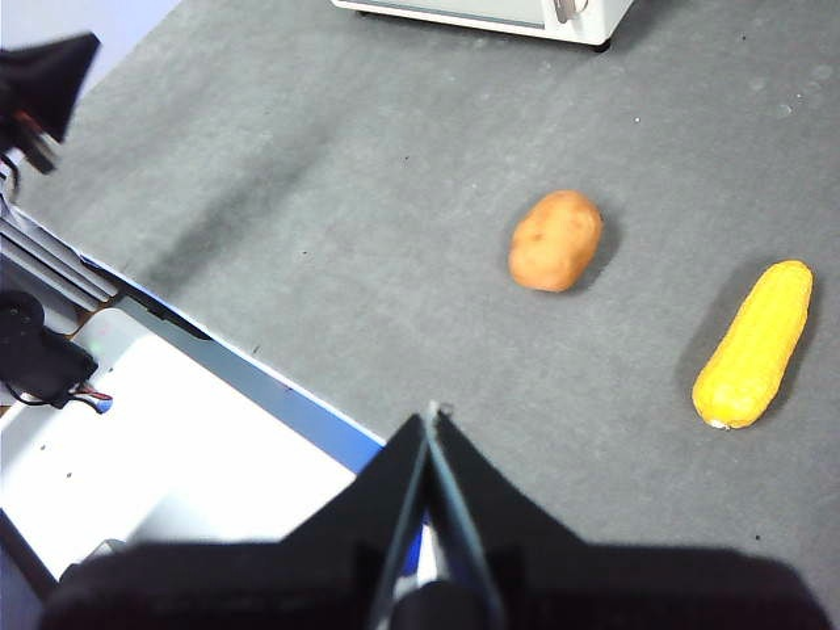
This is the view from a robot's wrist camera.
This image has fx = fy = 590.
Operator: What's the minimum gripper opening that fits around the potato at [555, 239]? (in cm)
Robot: 6.1cm
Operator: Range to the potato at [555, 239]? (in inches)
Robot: 17.5in
